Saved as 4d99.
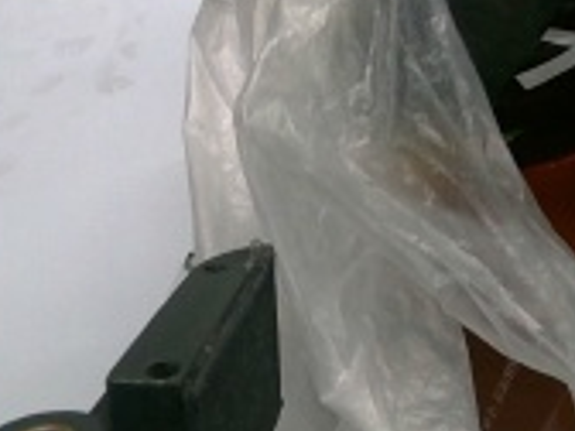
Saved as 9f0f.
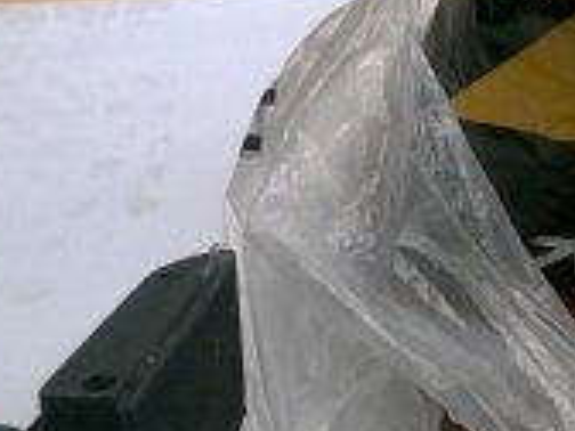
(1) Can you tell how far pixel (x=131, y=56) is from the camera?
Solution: 39.0cm
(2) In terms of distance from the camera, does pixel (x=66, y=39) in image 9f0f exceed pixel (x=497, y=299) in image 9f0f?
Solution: yes
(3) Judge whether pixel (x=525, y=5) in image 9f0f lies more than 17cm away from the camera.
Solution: no
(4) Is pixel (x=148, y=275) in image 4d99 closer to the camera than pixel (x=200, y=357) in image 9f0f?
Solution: no
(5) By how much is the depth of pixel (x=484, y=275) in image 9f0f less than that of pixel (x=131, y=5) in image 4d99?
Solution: 20.7cm
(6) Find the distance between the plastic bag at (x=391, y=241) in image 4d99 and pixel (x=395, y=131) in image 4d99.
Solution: 1.9cm
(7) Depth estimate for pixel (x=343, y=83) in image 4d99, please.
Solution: 13.6cm
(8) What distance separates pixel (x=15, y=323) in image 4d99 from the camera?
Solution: 20.6cm
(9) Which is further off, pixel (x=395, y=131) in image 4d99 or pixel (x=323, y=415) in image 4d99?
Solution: pixel (x=323, y=415) in image 4d99
